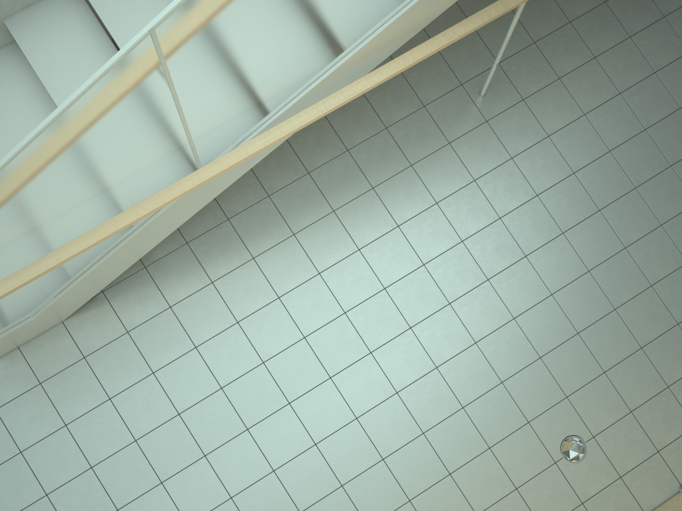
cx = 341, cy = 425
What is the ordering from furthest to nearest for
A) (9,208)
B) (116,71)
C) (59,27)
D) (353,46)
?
1. (59,27)
2. (353,46)
3. (9,208)
4. (116,71)

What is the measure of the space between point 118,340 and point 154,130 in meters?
1.48

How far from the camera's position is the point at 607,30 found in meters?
4.15

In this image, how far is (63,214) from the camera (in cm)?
282

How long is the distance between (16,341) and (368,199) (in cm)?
250

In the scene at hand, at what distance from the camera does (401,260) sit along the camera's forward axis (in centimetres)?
388

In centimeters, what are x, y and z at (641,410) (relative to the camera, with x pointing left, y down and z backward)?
(-205, -10, -387)

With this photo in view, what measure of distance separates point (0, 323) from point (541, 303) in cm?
346

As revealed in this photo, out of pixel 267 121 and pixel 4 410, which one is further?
pixel 4 410

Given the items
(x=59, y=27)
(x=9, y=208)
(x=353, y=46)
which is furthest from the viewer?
(x=59, y=27)

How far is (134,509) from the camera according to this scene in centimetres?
362

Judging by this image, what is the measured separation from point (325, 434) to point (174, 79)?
6.93ft

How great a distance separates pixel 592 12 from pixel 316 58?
8.65ft

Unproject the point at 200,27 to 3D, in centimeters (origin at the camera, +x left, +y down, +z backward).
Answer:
(57, -161, -229)

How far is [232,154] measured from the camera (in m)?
3.00

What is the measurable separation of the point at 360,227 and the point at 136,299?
5.22ft

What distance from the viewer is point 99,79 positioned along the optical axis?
7.29 feet

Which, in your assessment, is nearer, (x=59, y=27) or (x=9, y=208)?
(x=9, y=208)

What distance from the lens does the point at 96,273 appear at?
11.3 ft

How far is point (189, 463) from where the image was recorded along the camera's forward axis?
3.67 m

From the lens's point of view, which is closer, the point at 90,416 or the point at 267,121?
the point at 267,121

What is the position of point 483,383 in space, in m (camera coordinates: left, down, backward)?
(-0.97, -0.28, -3.83)

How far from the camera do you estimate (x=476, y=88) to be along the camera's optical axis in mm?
4043
